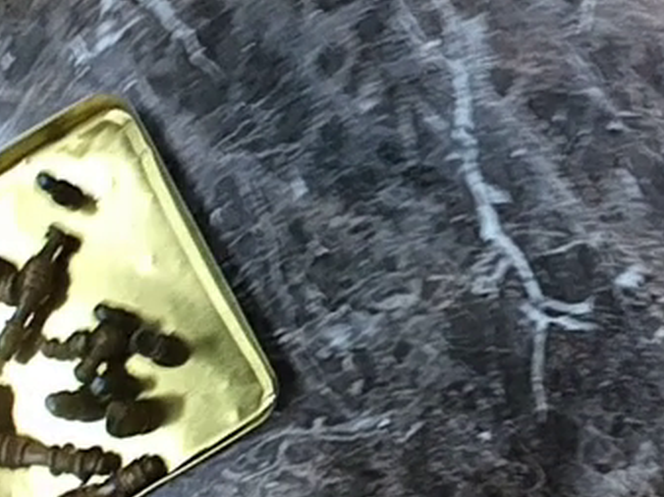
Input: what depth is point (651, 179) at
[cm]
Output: 30.2 cm.
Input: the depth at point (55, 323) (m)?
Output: 0.297 m.
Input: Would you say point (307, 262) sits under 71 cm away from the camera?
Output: Yes.
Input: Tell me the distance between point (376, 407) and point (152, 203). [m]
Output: 0.138 m.
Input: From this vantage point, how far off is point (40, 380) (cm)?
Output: 29.1 cm.
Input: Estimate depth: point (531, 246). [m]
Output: 0.298 m.
